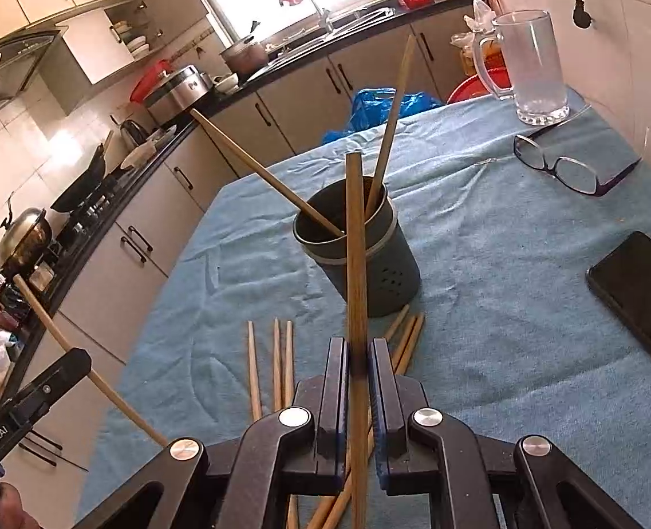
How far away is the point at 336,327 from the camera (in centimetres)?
32.6

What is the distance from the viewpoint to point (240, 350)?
1.201 feet

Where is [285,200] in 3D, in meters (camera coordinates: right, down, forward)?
(-0.064, -0.102, 0.552)

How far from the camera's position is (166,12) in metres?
1.57

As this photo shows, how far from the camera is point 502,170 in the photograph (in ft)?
1.18

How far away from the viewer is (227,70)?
72.44 inches

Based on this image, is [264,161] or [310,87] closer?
[310,87]

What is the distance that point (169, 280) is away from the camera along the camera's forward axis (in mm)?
562

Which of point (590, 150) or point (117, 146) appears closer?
point (590, 150)

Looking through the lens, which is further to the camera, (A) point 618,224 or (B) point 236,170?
(B) point 236,170

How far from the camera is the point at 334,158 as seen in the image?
0.57 meters

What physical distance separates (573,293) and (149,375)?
0.48 m

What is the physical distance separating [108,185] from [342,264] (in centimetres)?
146.2

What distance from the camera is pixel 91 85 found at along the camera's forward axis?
1249 mm

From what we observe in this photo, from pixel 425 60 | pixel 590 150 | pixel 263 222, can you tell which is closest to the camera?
pixel 590 150

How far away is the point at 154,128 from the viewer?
5.708 feet

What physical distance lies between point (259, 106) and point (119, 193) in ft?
2.40

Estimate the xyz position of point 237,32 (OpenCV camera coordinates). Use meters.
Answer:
(-0.561, -1.397, 1.753)

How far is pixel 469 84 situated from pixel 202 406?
94.4cm

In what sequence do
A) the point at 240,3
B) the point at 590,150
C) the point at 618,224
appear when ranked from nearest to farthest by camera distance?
the point at 618,224
the point at 590,150
the point at 240,3

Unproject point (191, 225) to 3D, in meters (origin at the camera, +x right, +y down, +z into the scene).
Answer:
(-0.580, -0.163, 1.438)

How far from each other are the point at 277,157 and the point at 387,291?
151.9 cm

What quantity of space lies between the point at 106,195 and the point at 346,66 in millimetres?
1153
